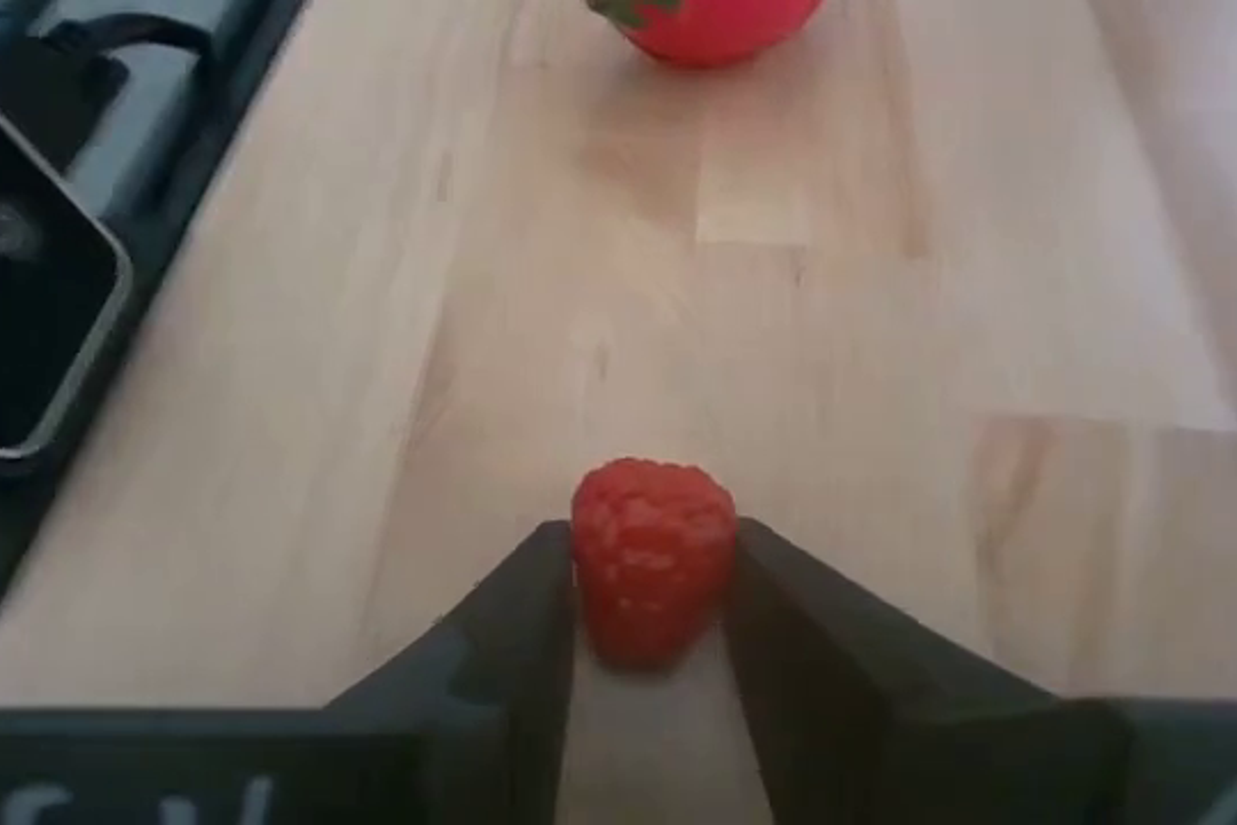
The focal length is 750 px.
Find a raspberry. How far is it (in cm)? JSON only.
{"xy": [651, 558], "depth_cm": 9.7}
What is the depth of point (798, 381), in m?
0.129
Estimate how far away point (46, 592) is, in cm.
11.4
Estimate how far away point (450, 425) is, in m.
0.127
